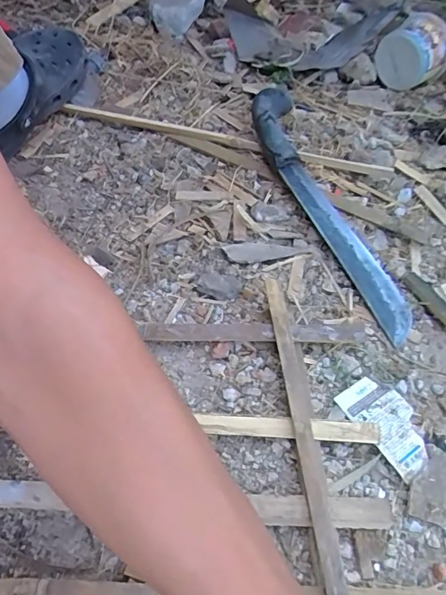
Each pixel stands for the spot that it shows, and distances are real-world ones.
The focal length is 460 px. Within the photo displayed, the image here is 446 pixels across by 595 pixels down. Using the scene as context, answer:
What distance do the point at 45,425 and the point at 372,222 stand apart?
45.7 cm

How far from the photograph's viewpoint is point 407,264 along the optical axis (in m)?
0.523

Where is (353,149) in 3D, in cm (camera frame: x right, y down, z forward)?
(17.6, -20.0, 61.5)

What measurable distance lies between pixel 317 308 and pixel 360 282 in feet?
0.196

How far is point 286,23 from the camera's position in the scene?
909 millimetres

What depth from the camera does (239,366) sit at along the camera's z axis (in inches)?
17.07

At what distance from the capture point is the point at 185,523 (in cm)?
20.7

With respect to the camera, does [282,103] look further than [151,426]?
Yes

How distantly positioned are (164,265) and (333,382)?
22.4 cm

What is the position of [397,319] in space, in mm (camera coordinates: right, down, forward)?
(183, 23, 478)

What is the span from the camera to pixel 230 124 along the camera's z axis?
2.130 feet

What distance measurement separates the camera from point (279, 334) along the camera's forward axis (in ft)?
1.376

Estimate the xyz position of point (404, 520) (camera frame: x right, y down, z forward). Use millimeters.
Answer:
(143, 175, 357)

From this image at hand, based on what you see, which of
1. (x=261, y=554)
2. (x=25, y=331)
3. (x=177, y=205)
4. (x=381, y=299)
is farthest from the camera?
(x=177, y=205)

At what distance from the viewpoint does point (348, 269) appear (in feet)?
1.666

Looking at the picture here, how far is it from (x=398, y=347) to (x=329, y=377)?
0.291 feet

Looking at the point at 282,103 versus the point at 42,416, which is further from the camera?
the point at 282,103

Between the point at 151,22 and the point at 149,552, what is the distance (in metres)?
0.890

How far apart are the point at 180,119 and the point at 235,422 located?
455 mm

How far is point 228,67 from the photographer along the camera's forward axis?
2.572ft

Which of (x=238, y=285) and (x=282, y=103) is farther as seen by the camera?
(x=282, y=103)

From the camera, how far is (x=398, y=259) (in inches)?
20.71

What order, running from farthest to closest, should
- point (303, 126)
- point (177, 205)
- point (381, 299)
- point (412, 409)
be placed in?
1. point (303, 126)
2. point (177, 205)
3. point (381, 299)
4. point (412, 409)
